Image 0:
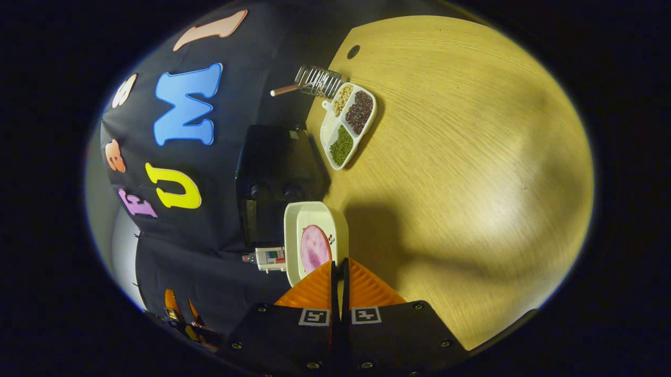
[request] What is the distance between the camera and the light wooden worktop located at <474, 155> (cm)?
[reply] 10.4 cm.
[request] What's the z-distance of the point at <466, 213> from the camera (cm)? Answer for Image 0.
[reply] 11.1 cm.
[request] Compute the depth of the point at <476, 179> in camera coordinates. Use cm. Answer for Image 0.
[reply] 10.4 cm.
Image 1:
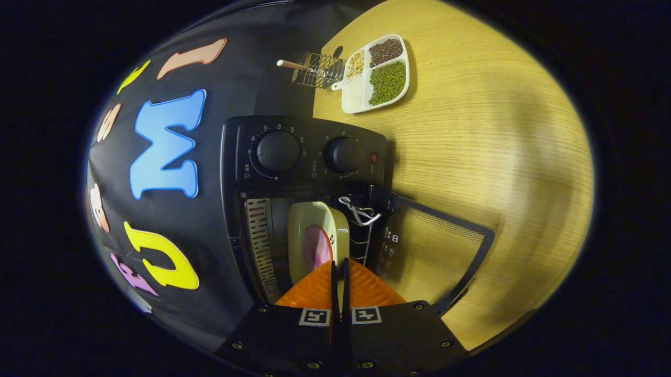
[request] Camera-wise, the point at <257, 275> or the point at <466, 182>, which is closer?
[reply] The point at <466, 182>.
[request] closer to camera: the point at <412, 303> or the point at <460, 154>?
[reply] The point at <412, 303>.
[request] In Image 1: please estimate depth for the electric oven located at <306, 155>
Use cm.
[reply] 14.4 cm.
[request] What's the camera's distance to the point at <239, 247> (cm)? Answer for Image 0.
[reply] 82.5 cm.
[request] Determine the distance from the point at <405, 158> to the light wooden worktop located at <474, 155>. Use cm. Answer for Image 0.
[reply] 8.3 cm.
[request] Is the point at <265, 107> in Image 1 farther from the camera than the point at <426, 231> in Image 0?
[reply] Yes.
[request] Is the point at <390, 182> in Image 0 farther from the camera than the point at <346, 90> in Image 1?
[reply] No.
